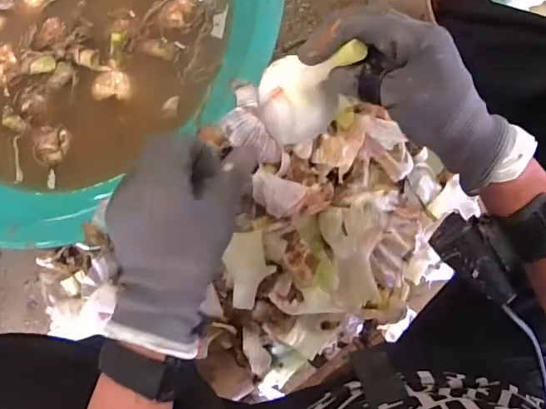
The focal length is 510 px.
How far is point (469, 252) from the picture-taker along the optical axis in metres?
0.32

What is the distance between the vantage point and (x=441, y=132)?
0.905 ft

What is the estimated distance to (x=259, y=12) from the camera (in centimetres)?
48.0

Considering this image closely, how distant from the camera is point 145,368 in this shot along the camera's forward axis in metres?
0.28

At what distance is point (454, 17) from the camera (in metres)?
0.48

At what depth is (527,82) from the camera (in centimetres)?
37.9

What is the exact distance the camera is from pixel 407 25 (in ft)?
0.90

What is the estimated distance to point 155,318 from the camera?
29.3cm
